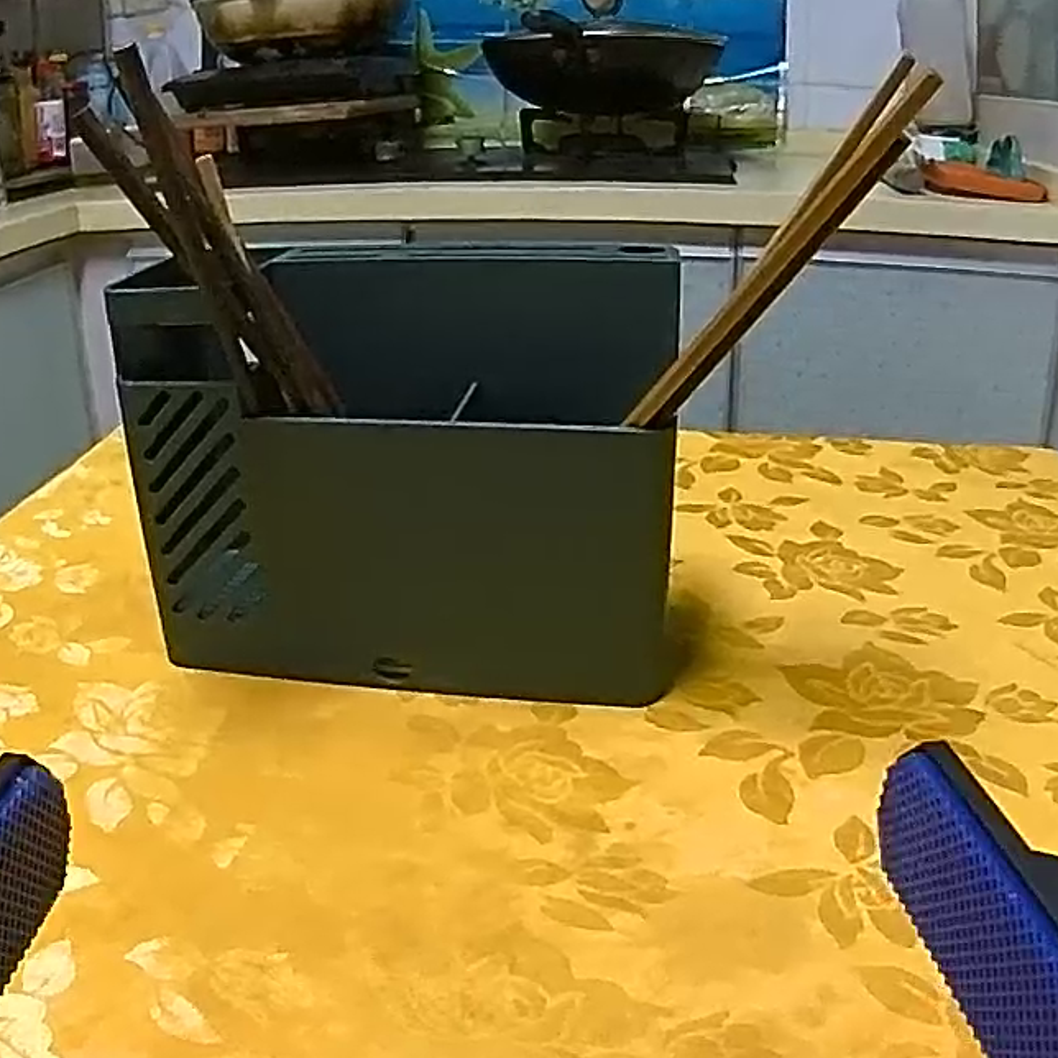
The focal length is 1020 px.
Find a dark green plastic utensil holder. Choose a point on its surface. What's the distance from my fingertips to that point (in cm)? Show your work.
Where the fingertips would meet: pixel (480, 764), depth ~ 12.9 cm
Dark green plastic utensil holder: pixel (467, 536), depth ~ 36.5 cm
Ahead = object depth - fingertip depth = 36.5 - 12.9 = 23.6 cm
Right of the fingertips ~ -0.3 cm
Down from the fingertips ~ -1.8 cm
Straight-line distance = sqrt(ahead**2 + right**2 + down**2) = sqrt(23.6**2 + (-0.3)**2 + (-1.8)**2) = 23.7 cm
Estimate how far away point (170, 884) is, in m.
0.30
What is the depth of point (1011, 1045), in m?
0.07
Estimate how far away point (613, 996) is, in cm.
25.3
